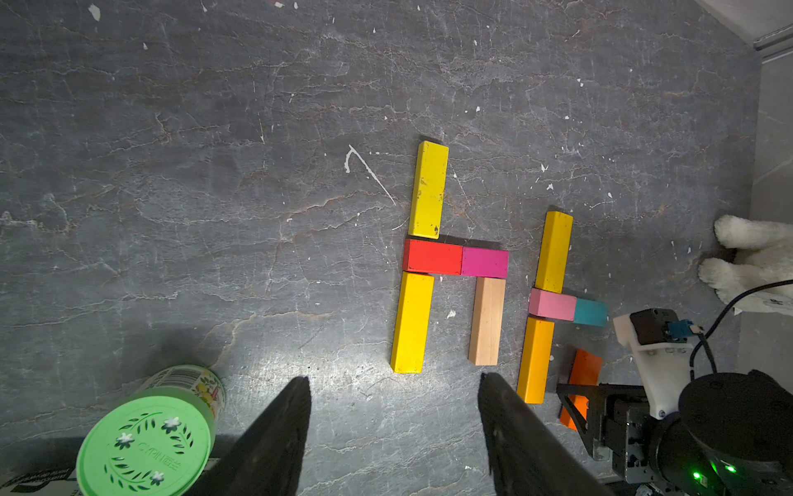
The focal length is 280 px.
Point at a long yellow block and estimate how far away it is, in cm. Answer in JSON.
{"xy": [416, 283], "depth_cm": 27.2}
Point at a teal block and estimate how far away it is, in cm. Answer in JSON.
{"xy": [590, 311], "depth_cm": 35.4}
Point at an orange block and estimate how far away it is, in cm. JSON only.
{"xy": [587, 364], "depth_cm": 35.3}
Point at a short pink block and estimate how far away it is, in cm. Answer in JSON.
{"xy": [552, 305], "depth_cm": 33.0}
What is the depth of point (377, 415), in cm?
27.3
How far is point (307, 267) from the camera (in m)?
0.250
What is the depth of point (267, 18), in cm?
23.9
